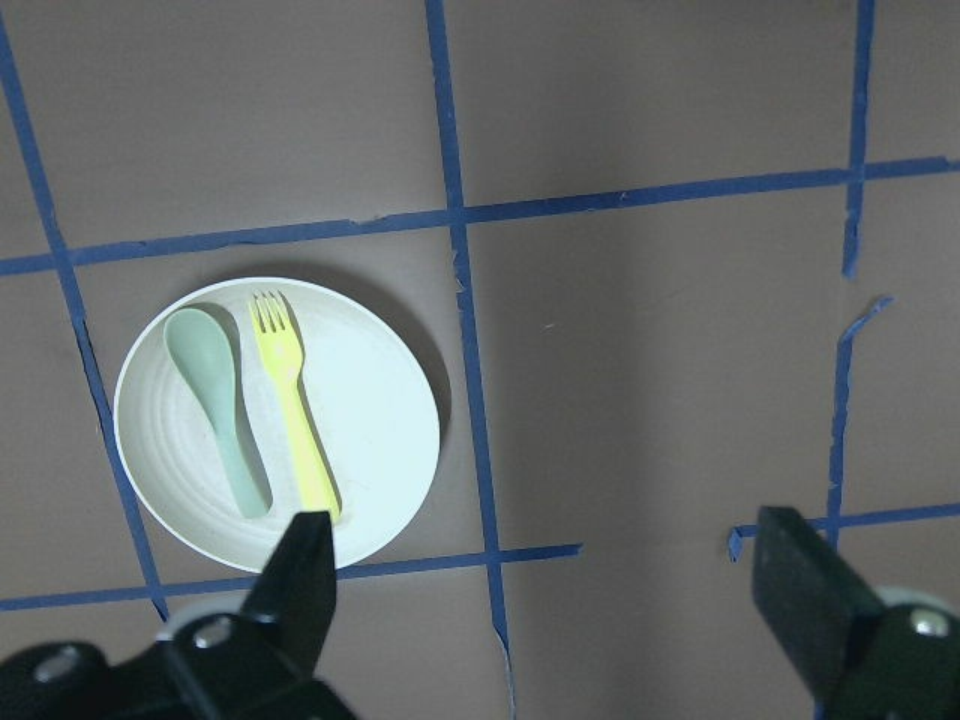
Q1. How far should I advance the hand so its fingertips are level with the fork near [281, 351]?
A1. 10.7 in

Q2. distance gripper fingertips→the plate near [371, 401]?
A2. 12.0 in

Q3. Distance from the jaw tips to the grey-green spoon near [198, 344] along the approach axis?
A3. 11.0 in

